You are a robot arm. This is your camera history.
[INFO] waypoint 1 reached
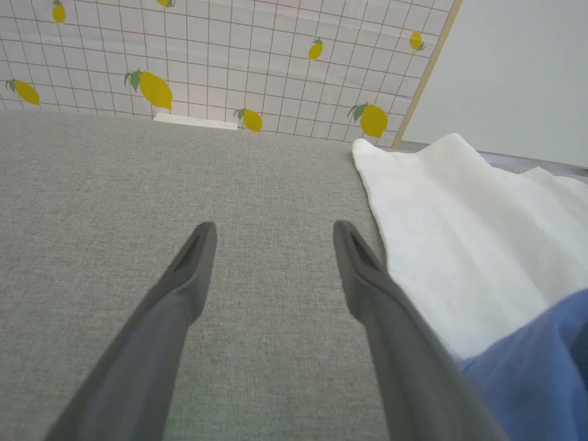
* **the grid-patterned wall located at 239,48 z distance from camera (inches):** 27.0
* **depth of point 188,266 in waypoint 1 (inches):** 3.4
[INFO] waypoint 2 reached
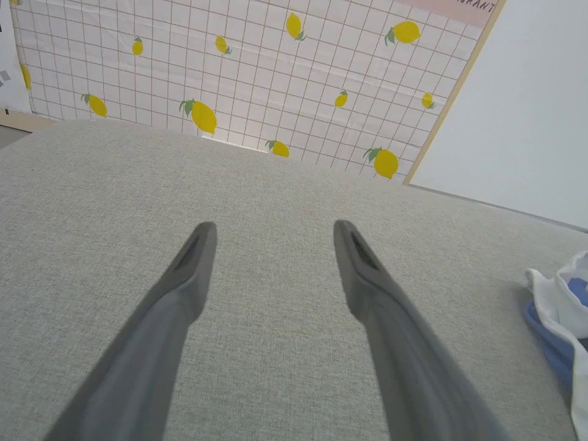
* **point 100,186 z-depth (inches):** 10.9
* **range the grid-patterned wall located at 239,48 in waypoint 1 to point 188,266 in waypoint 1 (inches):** 29.2
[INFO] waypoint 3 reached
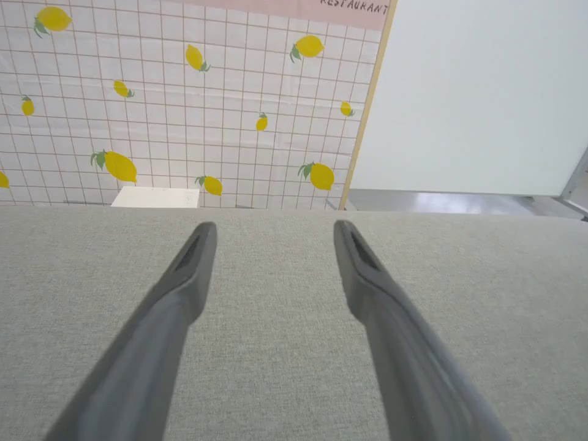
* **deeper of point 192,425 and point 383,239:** point 383,239
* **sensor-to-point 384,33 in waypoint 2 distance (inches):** 30.1
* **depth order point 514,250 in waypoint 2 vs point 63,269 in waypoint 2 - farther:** point 514,250 in waypoint 2
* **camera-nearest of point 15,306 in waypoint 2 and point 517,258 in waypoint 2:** point 15,306 in waypoint 2
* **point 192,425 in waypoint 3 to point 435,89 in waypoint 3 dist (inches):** 46.3
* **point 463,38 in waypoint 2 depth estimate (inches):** 30.4
